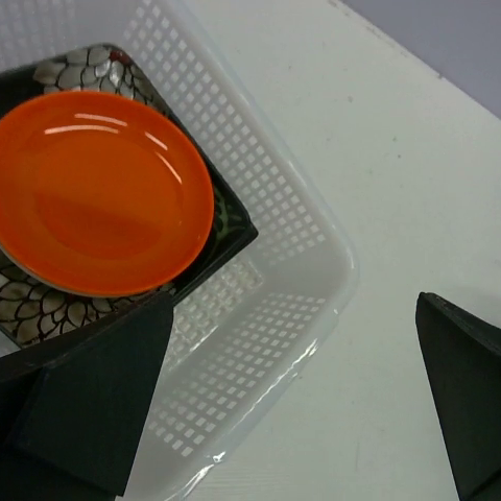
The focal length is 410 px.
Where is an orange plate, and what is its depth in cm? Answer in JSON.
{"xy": [95, 193], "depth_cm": 28.2}
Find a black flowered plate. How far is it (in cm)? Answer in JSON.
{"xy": [8, 297], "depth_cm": 24.9}
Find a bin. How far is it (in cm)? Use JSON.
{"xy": [311, 313], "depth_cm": 34.0}
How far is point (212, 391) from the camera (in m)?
0.31
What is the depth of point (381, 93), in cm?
59.2
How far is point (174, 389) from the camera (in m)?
0.33
